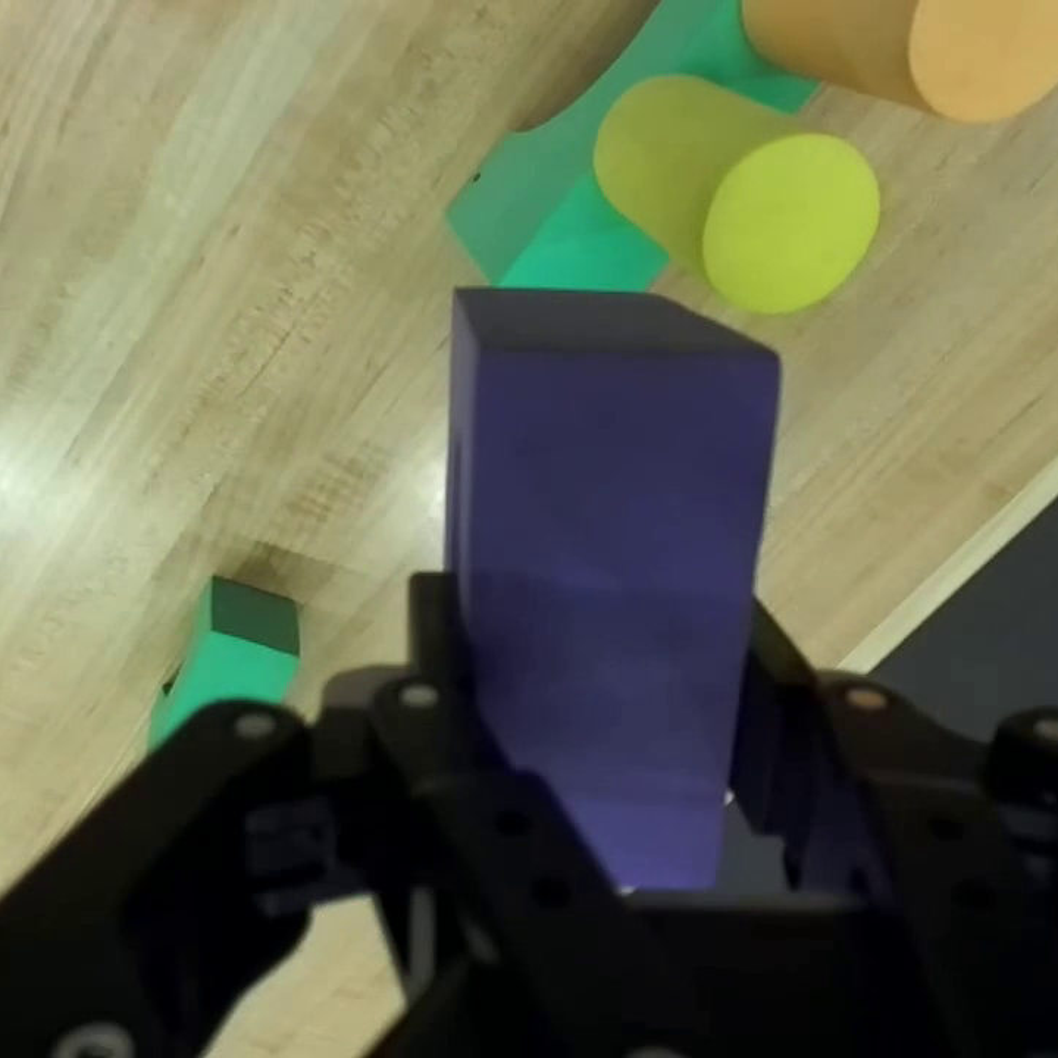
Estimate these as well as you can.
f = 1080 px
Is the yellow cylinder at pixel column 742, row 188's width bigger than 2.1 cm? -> yes
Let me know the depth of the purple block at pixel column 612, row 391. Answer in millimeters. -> 133 mm
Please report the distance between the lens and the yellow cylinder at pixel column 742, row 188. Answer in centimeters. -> 21.8 cm
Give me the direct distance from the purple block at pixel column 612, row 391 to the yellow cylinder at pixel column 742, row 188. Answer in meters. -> 0.109 m
